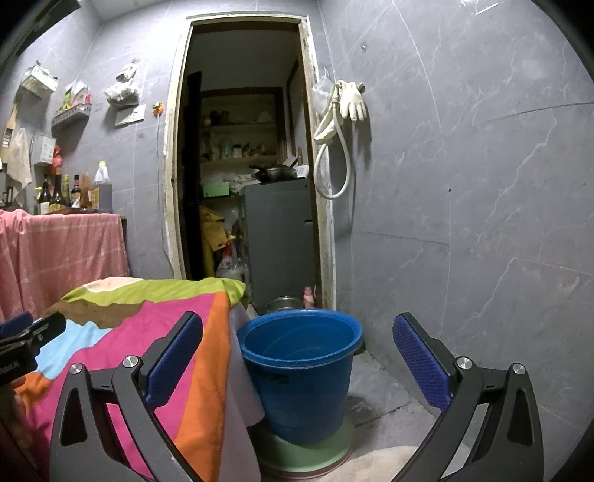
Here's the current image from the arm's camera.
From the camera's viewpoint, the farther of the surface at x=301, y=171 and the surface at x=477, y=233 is the surface at x=301, y=171.
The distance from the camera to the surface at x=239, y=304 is 19 inches.
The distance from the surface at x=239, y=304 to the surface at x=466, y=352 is 23 inches.
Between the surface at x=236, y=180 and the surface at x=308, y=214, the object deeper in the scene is the surface at x=236, y=180.
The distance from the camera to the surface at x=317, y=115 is 38 inches.
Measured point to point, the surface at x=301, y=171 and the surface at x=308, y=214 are 17 inches apart.
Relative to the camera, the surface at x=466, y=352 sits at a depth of 17 inches.
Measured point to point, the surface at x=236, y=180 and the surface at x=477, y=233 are 82 inches apart.
